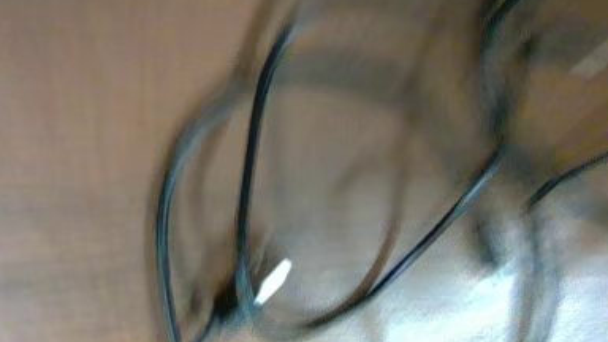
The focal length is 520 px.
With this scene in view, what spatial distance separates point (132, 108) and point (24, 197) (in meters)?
0.038

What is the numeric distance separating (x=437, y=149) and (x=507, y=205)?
39mm

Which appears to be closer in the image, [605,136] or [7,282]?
[7,282]

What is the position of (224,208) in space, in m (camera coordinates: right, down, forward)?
(-0.024, 0.012, 0.159)

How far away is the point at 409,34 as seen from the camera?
158 mm

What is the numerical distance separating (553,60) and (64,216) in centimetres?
16.3

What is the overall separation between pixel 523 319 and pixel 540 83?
9.7 centimetres

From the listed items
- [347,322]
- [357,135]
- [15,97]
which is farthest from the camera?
[347,322]

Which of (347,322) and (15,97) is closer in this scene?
(15,97)

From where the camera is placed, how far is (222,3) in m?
0.142

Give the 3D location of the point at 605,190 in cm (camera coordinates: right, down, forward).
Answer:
(12.0, 0.8, 19.7)

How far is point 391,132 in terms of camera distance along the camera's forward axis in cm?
16.6

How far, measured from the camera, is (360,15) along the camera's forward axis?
0.153m

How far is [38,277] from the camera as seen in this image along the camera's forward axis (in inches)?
5.93

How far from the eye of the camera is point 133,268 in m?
0.157

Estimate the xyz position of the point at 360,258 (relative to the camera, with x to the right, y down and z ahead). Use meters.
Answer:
(0.020, 0.031, 0.177)

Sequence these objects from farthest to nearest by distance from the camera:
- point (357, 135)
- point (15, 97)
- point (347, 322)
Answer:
point (347, 322)
point (357, 135)
point (15, 97)

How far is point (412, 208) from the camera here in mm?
177

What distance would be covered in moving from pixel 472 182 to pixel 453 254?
28 mm

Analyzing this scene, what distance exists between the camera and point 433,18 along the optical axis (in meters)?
0.158

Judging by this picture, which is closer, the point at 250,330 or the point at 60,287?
the point at 60,287

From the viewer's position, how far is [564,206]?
0.637ft

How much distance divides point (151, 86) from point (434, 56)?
0.281 feet
